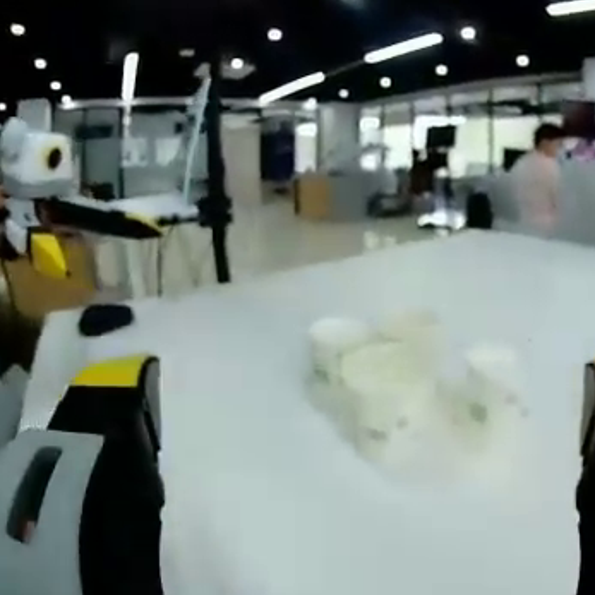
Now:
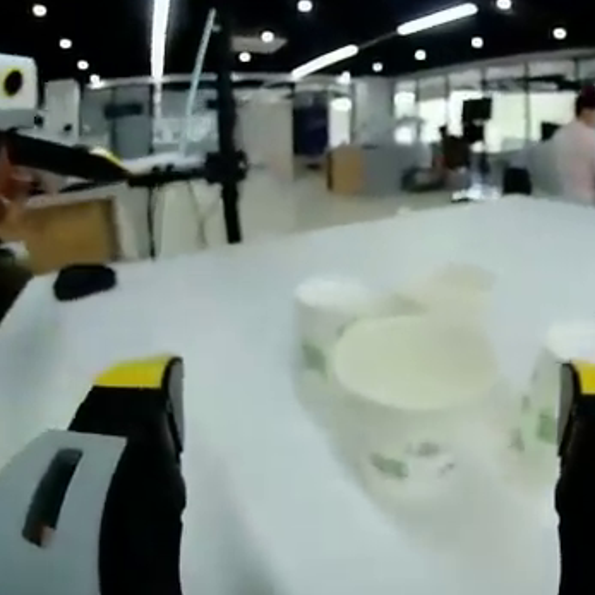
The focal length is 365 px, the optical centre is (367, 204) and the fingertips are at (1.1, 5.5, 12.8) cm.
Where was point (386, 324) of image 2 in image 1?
[372, 349]
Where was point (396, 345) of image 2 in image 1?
[383, 363]
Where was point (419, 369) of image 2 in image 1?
[397, 376]
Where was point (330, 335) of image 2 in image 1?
[329, 359]
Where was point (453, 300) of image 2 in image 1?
[423, 332]
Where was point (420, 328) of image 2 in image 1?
[399, 351]
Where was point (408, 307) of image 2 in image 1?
[387, 336]
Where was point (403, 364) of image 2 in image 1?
[387, 374]
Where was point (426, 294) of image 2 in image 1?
[400, 326]
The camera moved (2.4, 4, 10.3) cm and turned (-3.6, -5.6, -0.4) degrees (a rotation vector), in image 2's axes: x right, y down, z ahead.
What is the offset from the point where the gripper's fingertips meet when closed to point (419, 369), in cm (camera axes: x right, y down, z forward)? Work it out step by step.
Match in image 1: (397, 376)
Lens distortion: too large to triangulate
Depth by eye: about 14.2 cm
Right of the camera: about 2.2 cm
Down from the camera: about 7.0 cm
Offset = (right, down, depth) - fingertips = (2.2, 7.0, 14.2) - (1.1, 5.5, 12.8) = (1.1, 1.5, 1.4) cm
Is that point where the fingertips would close? maybe
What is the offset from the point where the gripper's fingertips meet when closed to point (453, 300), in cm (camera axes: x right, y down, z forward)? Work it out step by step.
Match in image 1: (423, 332)
Lens distortion: too large to triangulate
Depth by eye: about 21.1 cm
Right of the camera: about 5.2 cm
Down from the camera: about 5.9 cm
Offset = (right, down, depth) - fingertips = (5.2, 5.9, 21.1) - (1.1, 5.5, 12.8) = (4.1, 0.4, 8.3) cm
Is that point where the fingertips would close? no
